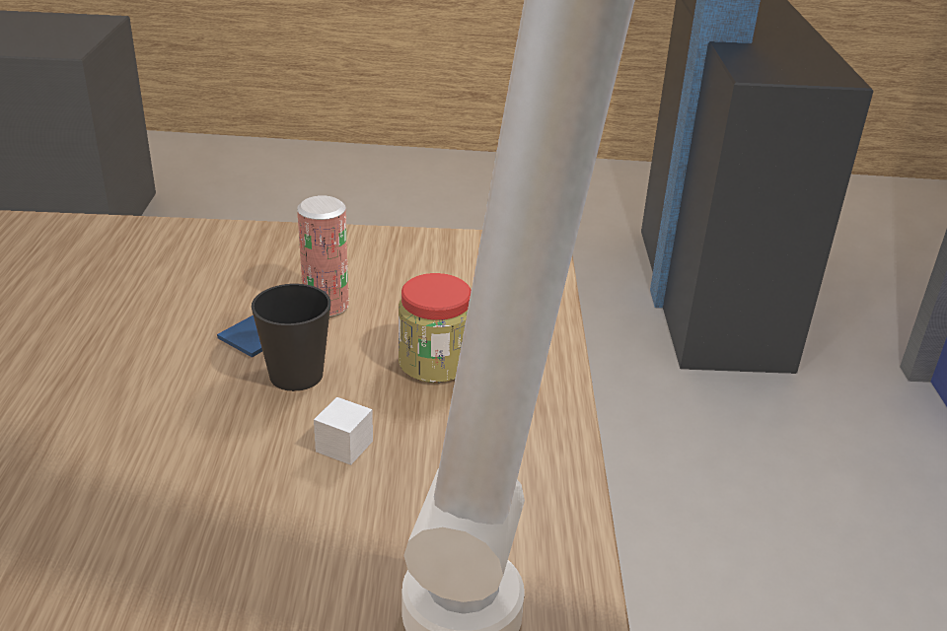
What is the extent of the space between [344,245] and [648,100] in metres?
2.505

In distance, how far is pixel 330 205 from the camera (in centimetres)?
108.0

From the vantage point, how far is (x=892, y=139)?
11.207ft

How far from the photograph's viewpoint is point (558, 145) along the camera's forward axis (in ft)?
1.719

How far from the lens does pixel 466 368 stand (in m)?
0.627

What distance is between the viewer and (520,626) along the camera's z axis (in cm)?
76.8

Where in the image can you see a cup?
[293,342]

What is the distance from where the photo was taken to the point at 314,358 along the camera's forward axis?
100.0cm

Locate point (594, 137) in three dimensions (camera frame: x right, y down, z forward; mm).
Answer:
(66, -97, 532)

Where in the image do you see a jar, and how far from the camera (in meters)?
(432, 325), 0.992 meters

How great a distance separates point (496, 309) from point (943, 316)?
2063 millimetres

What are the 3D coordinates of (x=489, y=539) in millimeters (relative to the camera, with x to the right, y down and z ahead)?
(11, 156, 681)

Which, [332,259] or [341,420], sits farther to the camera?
[332,259]

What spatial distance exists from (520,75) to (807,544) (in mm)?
1677

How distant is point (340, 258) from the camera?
3.610 feet

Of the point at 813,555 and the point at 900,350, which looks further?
the point at 900,350

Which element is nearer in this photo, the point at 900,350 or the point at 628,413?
the point at 628,413

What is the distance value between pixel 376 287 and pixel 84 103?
1.714 meters

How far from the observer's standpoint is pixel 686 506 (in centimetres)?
203.2
